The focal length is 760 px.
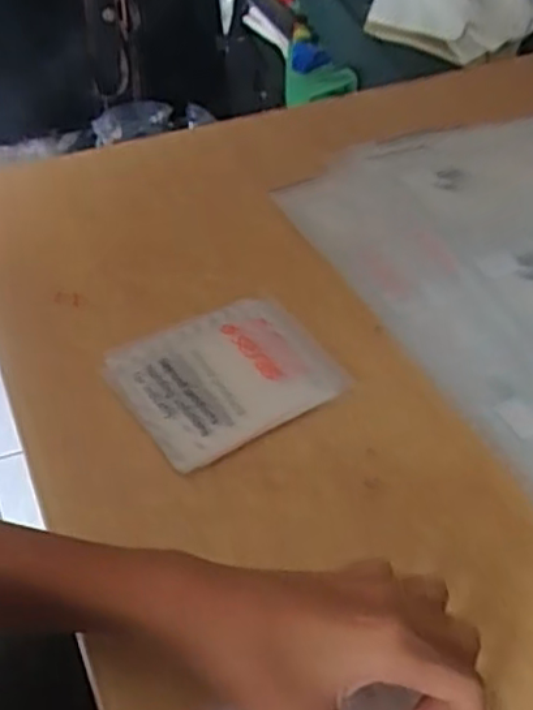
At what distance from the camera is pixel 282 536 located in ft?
1.35

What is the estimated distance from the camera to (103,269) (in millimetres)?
545

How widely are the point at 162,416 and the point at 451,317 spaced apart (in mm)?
208

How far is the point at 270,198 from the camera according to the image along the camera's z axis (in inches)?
23.89

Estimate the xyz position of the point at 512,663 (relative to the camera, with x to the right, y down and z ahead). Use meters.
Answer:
(0.121, 0.153, 0.363)

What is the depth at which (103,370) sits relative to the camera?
47.3cm

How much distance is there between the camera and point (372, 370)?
493mm

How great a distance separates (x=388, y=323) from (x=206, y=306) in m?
0.12

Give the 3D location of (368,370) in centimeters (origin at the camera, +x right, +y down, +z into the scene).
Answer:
(6.4, 1.3, 49.3)

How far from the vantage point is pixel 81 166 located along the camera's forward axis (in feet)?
2.04

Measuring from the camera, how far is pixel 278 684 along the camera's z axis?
28.3 centimetres

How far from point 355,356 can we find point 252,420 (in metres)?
0.09

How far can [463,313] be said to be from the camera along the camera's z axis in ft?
1.73

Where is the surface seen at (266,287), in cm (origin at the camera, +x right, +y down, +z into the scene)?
(-0.1, -4.4, 53.4)

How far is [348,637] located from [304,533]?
12.8 cm

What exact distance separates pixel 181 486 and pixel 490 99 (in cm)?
46.7

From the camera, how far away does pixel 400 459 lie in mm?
446

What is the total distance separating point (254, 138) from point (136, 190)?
12.0cm
